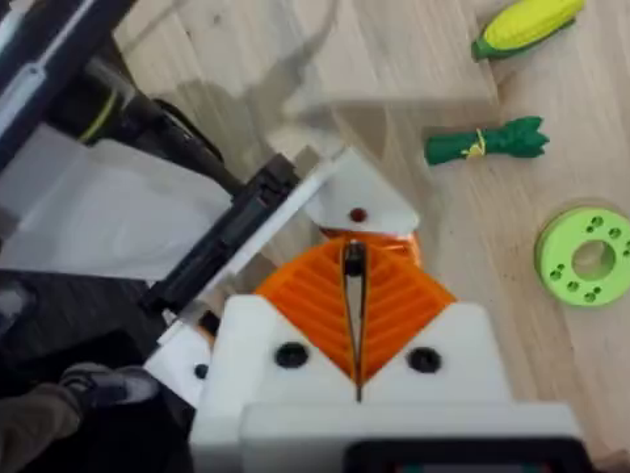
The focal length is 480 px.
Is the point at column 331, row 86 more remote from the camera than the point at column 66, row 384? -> nope
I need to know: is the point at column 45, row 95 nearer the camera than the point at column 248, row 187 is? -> yep
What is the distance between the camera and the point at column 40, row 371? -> 61.5in
